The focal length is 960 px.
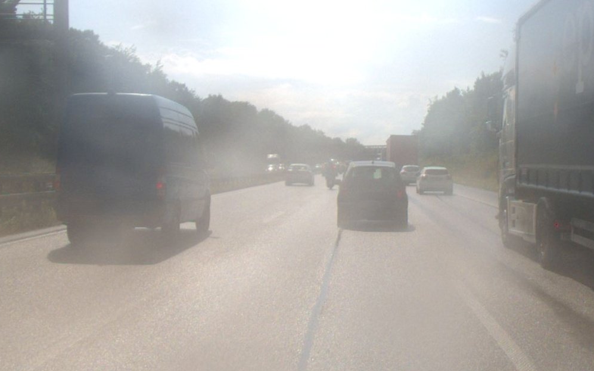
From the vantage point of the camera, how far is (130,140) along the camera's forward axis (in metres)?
16.3

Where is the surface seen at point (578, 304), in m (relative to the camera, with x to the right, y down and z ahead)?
(3.24, 1.30, 10.89)

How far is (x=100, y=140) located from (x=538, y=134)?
7202 mm

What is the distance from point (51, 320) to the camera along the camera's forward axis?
376 inches

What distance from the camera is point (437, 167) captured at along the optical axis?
49892 millimetres

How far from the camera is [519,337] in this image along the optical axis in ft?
28.7

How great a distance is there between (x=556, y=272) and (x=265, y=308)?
544cm

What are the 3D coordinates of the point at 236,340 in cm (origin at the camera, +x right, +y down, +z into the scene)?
(-53, 130, 861)

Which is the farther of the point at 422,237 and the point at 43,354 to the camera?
the point at 422,237

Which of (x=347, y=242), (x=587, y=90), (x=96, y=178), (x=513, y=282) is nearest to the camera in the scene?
(x=587, y=90)

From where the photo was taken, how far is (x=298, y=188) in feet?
217

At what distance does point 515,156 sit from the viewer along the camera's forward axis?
17.2m

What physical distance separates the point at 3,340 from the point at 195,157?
11774mm

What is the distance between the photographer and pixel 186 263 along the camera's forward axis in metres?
15.2

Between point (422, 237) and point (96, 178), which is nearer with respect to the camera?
point (96, 178)

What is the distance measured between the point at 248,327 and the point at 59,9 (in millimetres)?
22990

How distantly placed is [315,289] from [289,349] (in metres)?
3.85

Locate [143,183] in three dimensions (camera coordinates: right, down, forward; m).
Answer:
(-2.54, -0.04, 16.30)

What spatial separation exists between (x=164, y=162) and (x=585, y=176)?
7.68 meters

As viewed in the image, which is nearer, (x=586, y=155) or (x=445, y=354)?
(x=445, y=354)

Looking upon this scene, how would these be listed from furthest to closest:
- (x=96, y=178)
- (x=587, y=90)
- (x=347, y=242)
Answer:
1. (x=347, y=242)
2. (x=96, y=178)
3. (x=587, y=90)

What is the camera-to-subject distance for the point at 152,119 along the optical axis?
53.8 feet

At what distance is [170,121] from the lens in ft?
58.7
